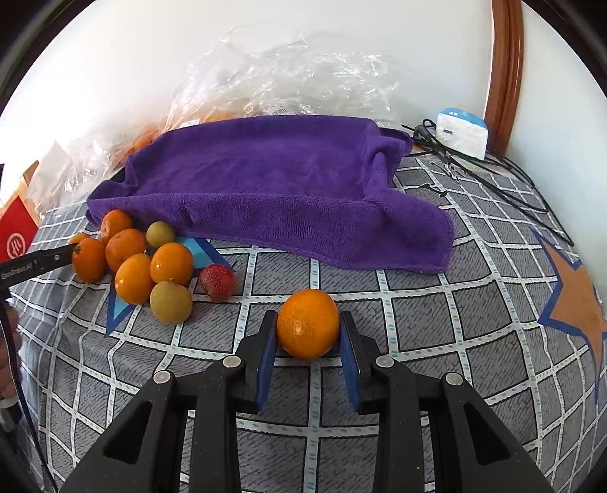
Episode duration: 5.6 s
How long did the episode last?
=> 5.6 seconds
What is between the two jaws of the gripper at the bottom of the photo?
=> An orange
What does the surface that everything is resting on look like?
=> It is covered with a grey cloth with a checked pattern of pale lines and some star shapes.
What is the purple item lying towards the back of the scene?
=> It is a purple towel or cloth.
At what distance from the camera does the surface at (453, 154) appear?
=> 10.9 inches
